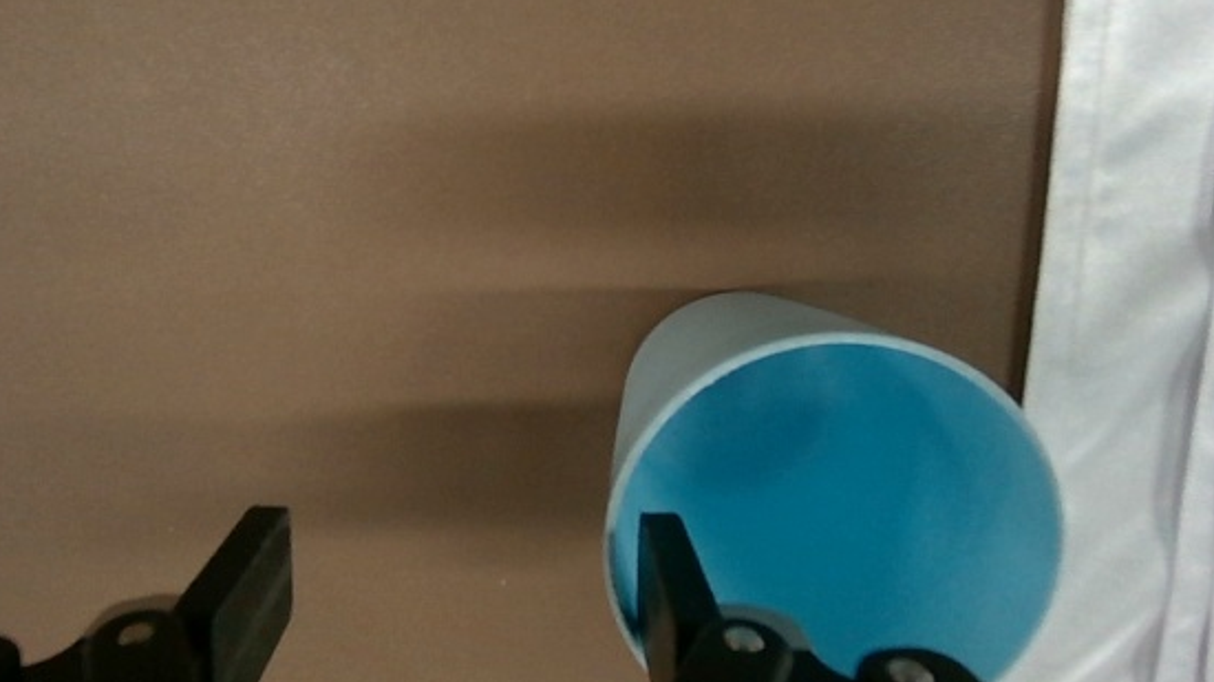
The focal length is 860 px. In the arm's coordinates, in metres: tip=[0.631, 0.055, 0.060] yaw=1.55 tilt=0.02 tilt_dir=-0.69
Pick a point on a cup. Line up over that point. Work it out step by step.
Cup: at (831, 493)
Going straight down, the gripper lands at: (480, 458)
Error right in the image ≈ 0.086 m
Error up in the image ≈ -0.004 m
Image right, in the arm's axes = (cos(yaw), sin(yaw)) = (cos(1.55), sin(1.55)) = (0.021, 1.000)
Image up, in the arm's axes = (-sin(yaw), cos(yaw)) = (-1.000, 0.021)
Move = error right × image right + error up × image up = 0.086 × (0.021, 1.000) + (-0.004) × (-1.000, 0.021) = (0.006, 0.086) m
New position = tip + move = (0.631, 0.055) + (0.006, 0.086) = (0.637, 0.141) m
Distance to move = √(0.006² + 0.086²) = 0.086 m
Lined up already (within 0.02 m)? 0.086 ≥ 0.02, so no
